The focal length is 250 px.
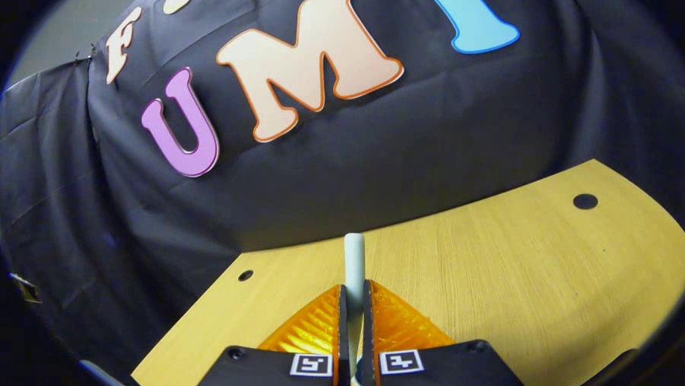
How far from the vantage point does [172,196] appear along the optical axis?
628 millimetres

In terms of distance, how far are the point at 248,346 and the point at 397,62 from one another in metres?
0.690

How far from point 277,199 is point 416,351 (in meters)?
0.598

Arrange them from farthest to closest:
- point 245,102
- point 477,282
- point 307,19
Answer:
point 245,102, point 307,19, point 477,282

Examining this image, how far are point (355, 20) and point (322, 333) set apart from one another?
54.8 centimetres

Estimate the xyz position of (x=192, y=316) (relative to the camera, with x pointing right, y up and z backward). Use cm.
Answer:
(-44.0, -41.3, -52.5)

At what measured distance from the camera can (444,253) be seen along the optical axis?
1.332ft

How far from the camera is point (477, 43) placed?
13.60 inches

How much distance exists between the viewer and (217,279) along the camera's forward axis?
2.323ft

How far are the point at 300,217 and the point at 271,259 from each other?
0.190 m

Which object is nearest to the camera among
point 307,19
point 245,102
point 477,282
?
point 477,282

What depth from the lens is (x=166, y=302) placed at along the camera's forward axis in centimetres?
77.0

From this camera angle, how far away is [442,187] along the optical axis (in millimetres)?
511

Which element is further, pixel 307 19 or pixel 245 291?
pixel 245 291

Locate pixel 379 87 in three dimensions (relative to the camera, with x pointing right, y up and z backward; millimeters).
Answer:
(72, 236, -435)

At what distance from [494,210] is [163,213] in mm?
936

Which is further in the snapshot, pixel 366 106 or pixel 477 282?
pixel 366 106

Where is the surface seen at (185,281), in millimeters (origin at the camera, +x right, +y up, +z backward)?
(-628, -407, -769)

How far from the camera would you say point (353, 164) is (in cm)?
53.3

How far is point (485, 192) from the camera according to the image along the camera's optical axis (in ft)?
1.615

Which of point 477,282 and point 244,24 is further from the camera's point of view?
point 244,24

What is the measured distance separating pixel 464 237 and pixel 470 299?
6.42 inches

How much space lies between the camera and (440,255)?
0.408 metres
